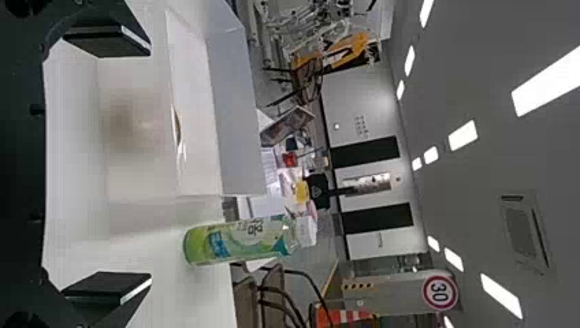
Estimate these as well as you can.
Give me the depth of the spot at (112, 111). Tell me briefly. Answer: The spot at (112, 111) appears at a camera distance of 300 mm.
